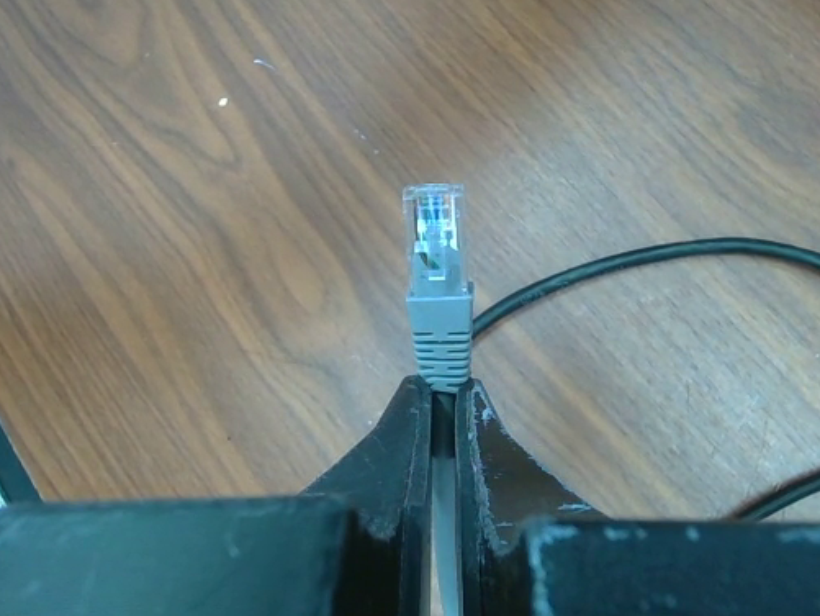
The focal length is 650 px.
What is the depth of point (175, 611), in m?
0.031
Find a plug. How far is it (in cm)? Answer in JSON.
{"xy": [437, 259], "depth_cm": 12.3}
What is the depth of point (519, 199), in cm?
27.3
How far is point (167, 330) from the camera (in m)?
0.308
